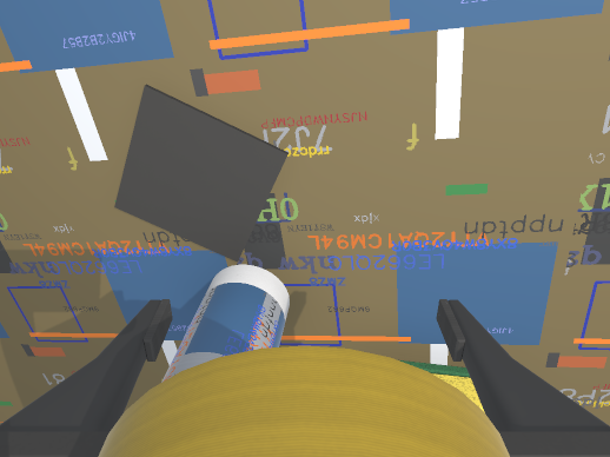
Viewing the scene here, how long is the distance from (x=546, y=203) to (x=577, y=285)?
0.161ft

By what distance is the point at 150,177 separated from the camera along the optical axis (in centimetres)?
22.0

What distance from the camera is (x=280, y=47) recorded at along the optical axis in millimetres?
183

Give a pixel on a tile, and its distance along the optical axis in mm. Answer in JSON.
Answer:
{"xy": [197, 174], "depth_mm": 216}

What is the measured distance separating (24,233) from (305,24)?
0.186 meters

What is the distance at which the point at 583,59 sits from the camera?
17.0 centimetres

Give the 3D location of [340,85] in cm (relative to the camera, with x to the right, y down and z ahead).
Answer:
(1.4, -5.7, 18.7)

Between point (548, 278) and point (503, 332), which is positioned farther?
point (503, 332)

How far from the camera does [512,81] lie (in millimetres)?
178

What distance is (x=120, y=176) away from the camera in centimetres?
22.4

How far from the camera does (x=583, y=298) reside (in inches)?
8.81

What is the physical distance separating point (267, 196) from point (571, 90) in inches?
5.08

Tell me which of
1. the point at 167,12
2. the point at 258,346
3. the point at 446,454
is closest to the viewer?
the point at 446,454

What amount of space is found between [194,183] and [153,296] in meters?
0.081

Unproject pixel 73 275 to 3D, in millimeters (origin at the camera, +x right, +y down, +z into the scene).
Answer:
(-130, 26, 263)

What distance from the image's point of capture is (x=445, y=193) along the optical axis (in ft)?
0.674

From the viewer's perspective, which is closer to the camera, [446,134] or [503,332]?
[446,134]

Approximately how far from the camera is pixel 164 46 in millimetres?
189
